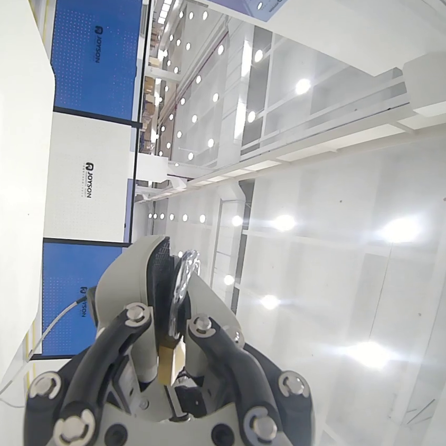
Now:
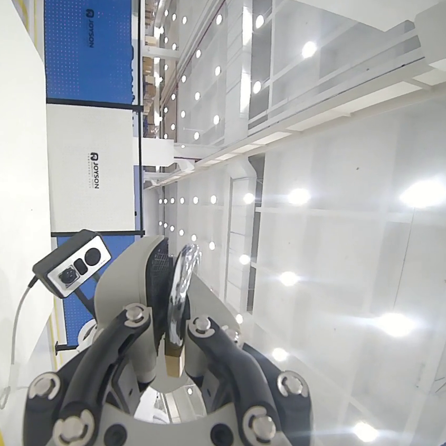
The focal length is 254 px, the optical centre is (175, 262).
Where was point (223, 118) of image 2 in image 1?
[217, 142]
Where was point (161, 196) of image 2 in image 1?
[151, 210]
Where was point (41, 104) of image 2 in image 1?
[49, 112]
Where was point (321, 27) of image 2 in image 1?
[316, 67]
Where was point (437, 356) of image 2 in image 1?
[409, 386]
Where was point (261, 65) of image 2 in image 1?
[256, 96]
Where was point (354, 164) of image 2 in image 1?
[338, 197]
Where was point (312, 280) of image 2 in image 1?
[293, 305]
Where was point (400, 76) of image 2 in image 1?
[385, 118]
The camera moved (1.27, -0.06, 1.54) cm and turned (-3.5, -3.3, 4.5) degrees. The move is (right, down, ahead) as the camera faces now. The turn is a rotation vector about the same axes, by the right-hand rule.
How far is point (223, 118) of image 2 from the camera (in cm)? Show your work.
Same point in image 1: (217, 142)
Lens distortion: small
With the camera's turn undone = (217, 142) rotated by (3.5, 3.3, -4.5) degrees = (223, 117)
Parallax in y = 117 - 118 = -1 px, too small to triangulate
Depth: about 569.1 cm
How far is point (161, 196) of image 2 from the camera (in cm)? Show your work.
Same point in image 1: (151, 210)
Lens distortion: small
With the camera's turn undone = (151, 210) rotated by (3.5, 3.3, -4.5) degrees = (161, 195)
Parallax in y = 195 - 196 = -1 px, too small to triangulate
Depth: about 778.4 cm
